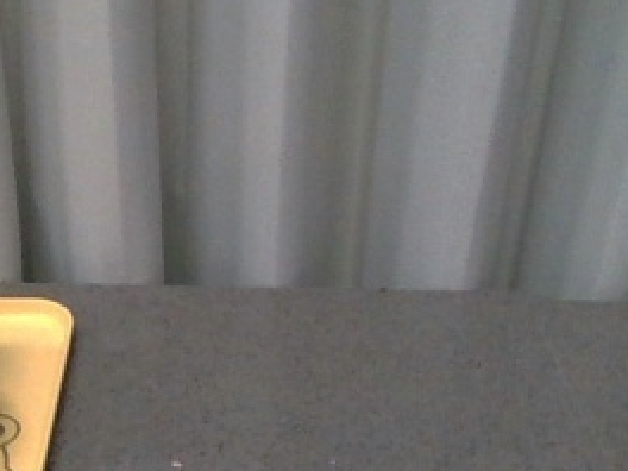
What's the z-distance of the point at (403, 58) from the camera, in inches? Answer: 27.1 inches.
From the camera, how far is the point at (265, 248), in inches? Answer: 28.4 inches.
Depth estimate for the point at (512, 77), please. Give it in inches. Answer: 26.7 inches.
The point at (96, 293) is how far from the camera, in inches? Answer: 27.7 inches.
